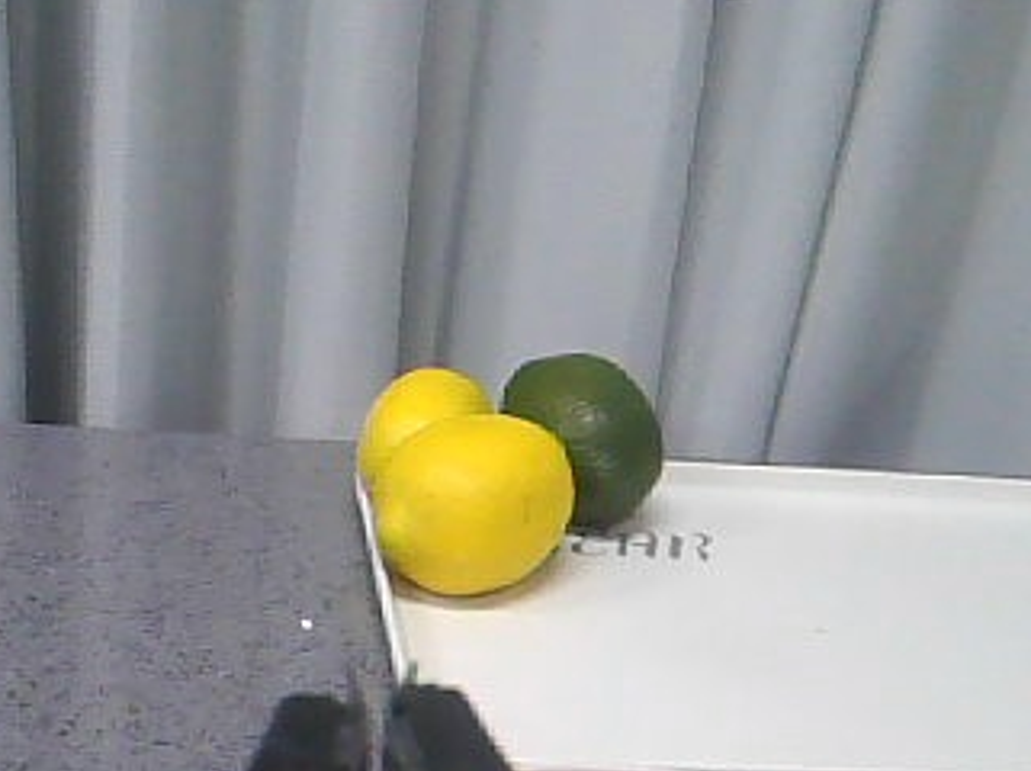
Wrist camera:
> How much is the width of the dimpled yellow lemon at x=476, y=489, in cm? No need to be exact.
7 centimeters
